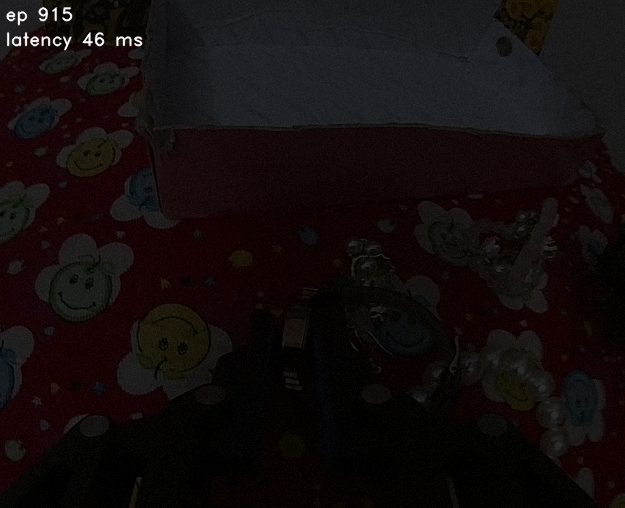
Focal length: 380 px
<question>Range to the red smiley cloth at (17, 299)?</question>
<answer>Roughly 126mm.</answer>
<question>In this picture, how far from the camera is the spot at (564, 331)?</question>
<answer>It's roughly 175mm from the lens.</answer>
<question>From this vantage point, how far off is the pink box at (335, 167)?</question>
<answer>Somewhere near 161mm.</answer>
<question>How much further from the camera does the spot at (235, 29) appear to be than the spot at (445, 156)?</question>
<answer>It's 86mm deeper.</answer>
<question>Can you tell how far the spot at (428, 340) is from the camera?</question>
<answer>It's about 160mm away.</answer>
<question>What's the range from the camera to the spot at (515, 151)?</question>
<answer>183mm.</answer>
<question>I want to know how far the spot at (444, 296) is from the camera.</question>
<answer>Estimated at 174mm.</answer>
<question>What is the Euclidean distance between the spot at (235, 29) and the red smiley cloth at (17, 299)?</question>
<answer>I get 250mm.</answer>
